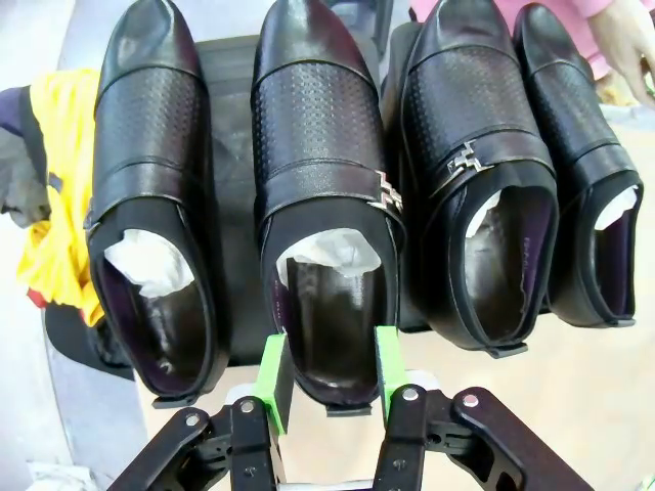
The spot at (613, 311) sits 8.6in from the camera.
The distance from the camera to the spot at (588, 428) is 14.6in.
Seen from the camera, the spot at (81, 63) lies at a depth of 47.6in.
The camera depth at the spot at (456, 194) is 8.1in.
